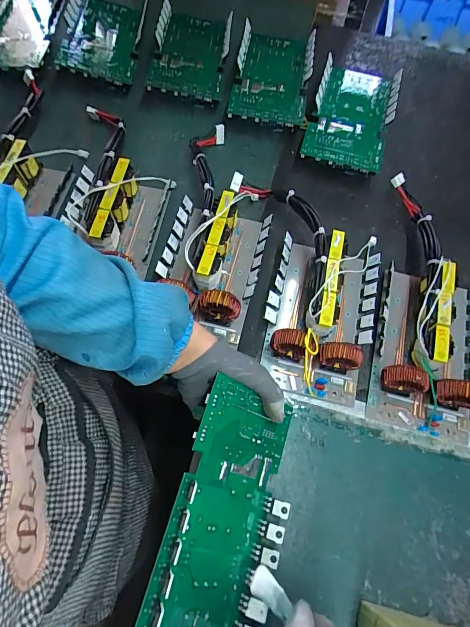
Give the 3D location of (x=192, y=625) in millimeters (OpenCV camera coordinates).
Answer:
(-38, 278, 336)

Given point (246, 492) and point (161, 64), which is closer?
point (246, 492)

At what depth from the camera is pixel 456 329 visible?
1.728 ft

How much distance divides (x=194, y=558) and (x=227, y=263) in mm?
355

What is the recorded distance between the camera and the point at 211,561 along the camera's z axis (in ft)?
1.163

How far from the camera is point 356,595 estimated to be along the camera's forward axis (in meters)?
0.390

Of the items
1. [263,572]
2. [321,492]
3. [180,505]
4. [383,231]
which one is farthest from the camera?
[383,231]

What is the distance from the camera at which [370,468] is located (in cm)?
44.2

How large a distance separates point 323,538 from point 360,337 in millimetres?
236

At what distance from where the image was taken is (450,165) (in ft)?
2.217

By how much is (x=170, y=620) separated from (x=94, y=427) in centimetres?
17.4

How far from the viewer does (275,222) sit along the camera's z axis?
57.3 centimetres

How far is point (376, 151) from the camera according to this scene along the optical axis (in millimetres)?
616

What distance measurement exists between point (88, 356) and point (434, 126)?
2.404 ft

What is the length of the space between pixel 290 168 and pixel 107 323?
43.8cm

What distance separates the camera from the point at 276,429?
421 mm

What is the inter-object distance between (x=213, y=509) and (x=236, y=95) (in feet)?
2.096

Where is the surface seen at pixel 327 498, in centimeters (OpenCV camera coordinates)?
(10.4, 20.9, 42.8)

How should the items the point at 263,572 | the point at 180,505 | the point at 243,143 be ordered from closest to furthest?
the point at 180,505 → the point at 263,572 → the point at 243,143

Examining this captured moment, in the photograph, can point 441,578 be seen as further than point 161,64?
No

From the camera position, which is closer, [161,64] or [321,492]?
[321,492]

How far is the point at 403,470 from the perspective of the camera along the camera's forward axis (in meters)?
0.444

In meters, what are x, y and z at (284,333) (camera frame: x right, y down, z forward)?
(0.060, 0.024, 0.454)
